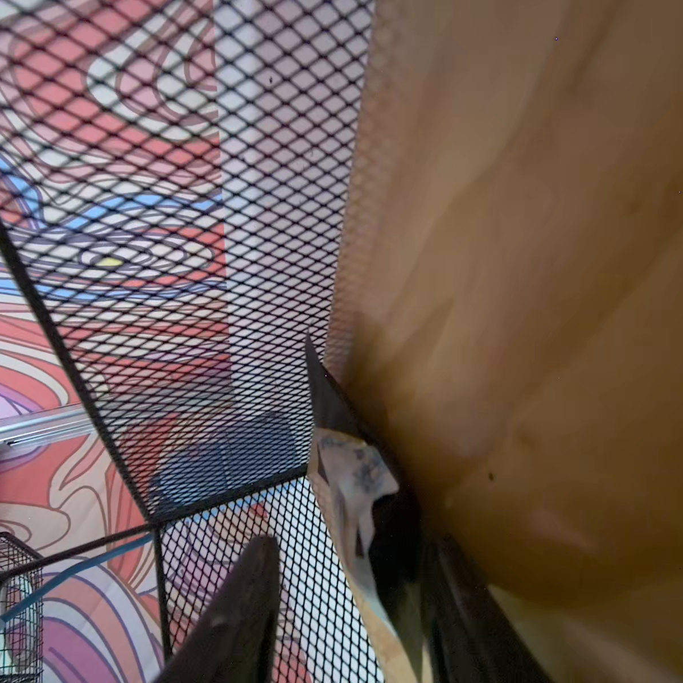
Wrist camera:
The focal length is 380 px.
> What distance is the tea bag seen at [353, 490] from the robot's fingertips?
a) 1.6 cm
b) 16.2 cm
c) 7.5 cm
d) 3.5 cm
a
